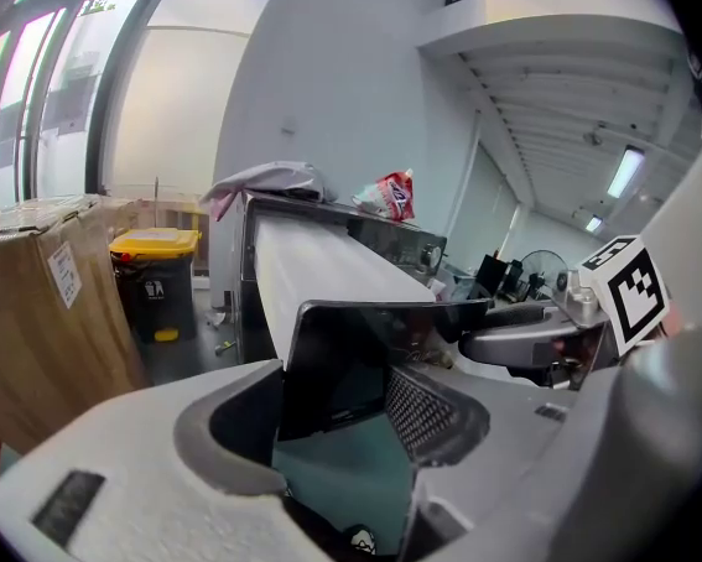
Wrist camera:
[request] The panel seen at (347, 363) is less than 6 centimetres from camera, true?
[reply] No
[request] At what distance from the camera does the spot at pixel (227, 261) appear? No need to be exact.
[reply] 100 centimetres
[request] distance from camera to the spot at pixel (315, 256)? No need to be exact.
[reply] 18 centimetres
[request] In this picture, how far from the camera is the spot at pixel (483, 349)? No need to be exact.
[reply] 14 centimetres
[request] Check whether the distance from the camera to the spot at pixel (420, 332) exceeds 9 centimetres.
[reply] Yes
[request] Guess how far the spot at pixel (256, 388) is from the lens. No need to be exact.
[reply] 8 centimetres
